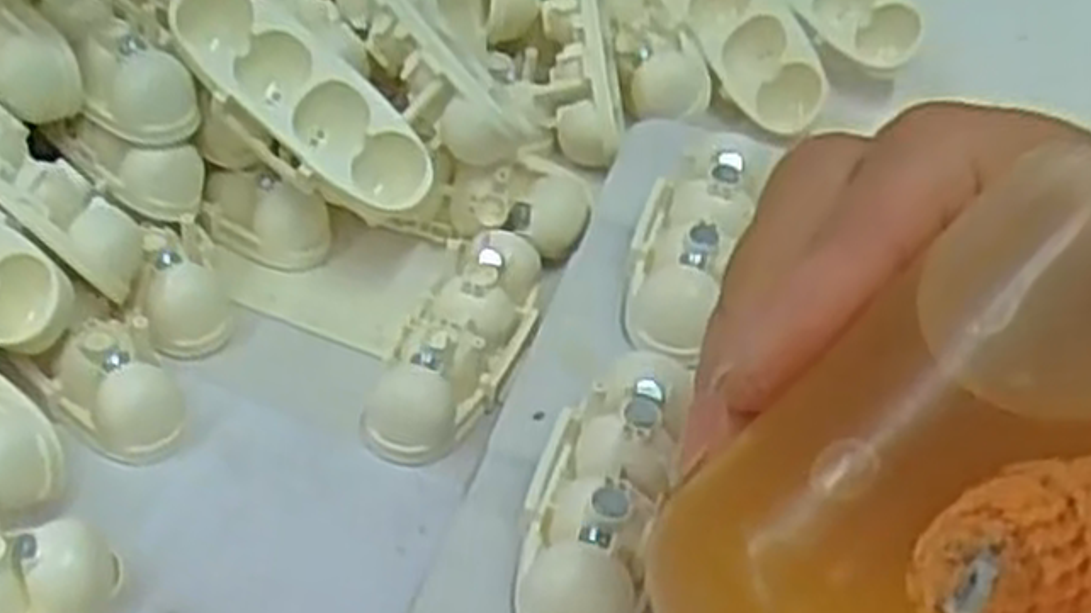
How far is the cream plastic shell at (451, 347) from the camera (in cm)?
28.4
